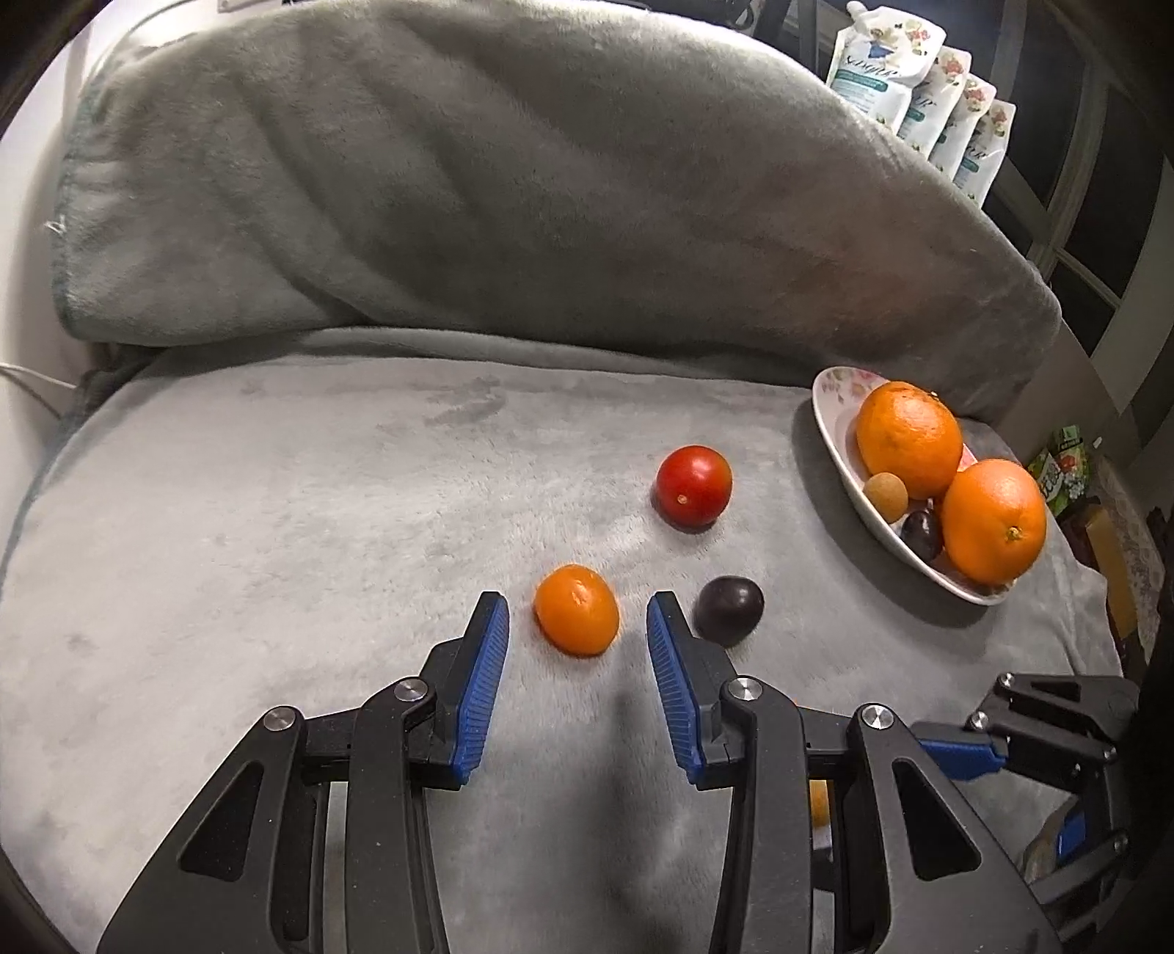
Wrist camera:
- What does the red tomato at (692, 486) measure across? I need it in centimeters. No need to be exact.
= 3
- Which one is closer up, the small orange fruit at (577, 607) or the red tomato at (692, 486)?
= small orange fruit
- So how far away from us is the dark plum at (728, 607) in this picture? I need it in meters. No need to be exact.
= 0.14
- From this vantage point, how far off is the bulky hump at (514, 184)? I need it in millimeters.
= 159
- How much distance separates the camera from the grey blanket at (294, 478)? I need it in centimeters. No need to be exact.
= 15
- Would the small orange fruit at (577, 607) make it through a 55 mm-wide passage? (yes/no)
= Yes
